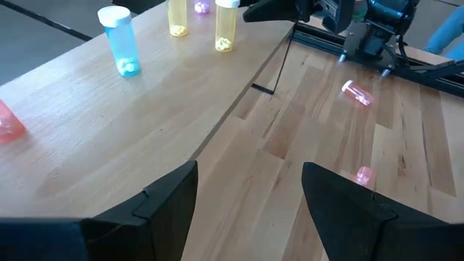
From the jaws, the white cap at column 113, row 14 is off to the left as seen in the photo.
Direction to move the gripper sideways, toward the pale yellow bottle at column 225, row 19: left.
